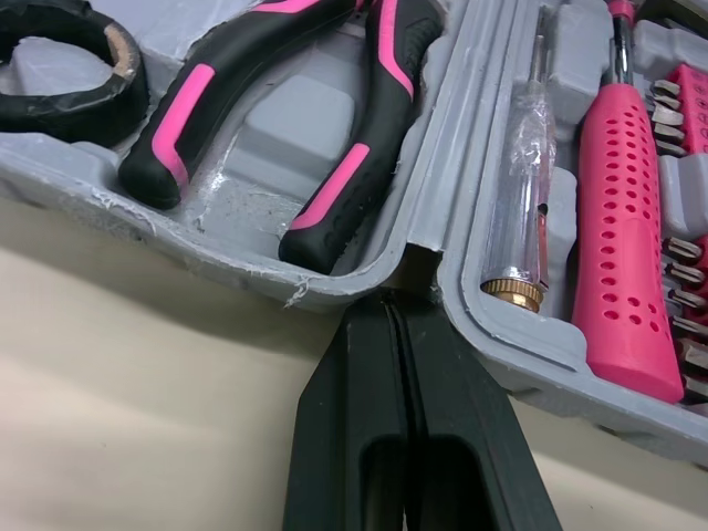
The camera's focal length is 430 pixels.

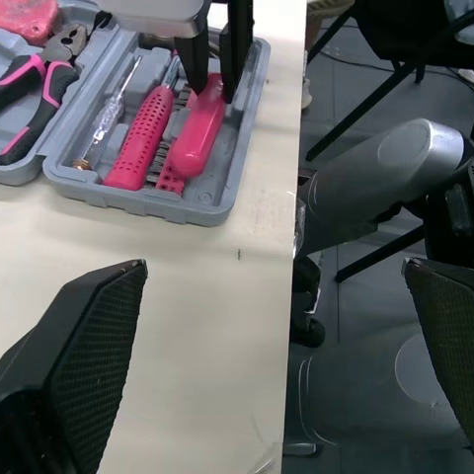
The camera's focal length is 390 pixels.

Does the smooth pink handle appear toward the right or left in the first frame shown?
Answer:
right
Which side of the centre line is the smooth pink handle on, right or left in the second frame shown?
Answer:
left
